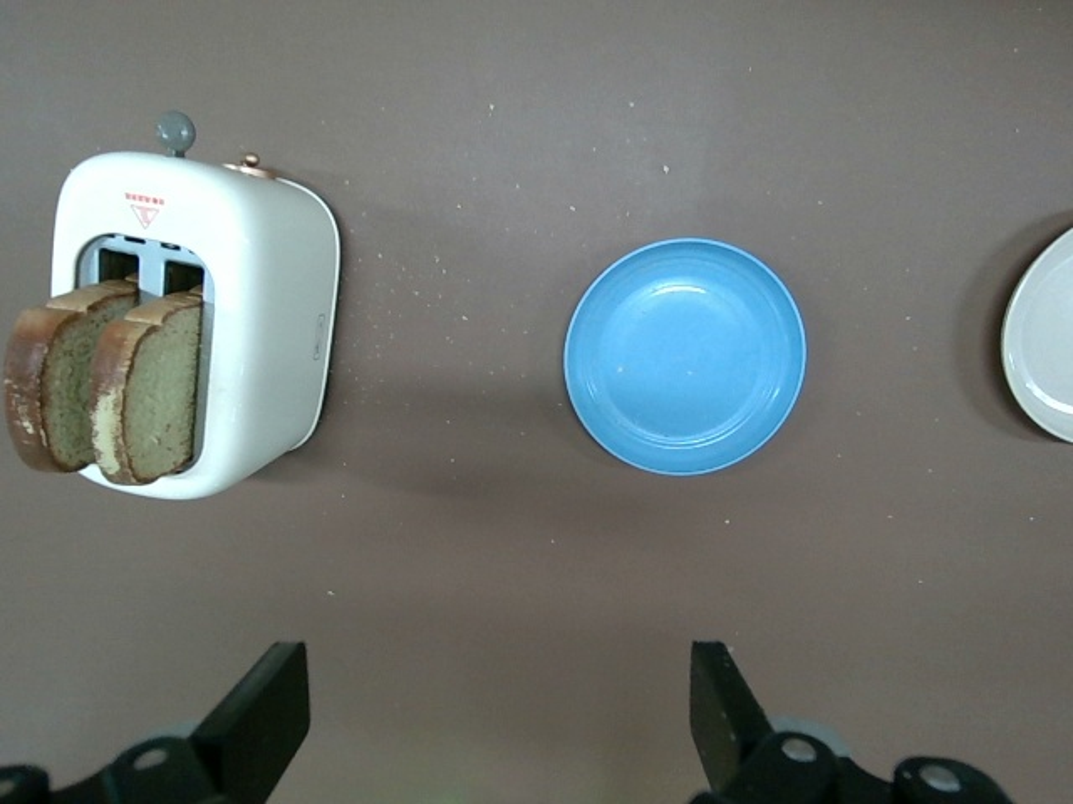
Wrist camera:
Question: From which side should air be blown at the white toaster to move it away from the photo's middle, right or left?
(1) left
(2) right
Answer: 2

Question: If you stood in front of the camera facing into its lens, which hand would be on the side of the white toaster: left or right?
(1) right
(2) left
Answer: 1

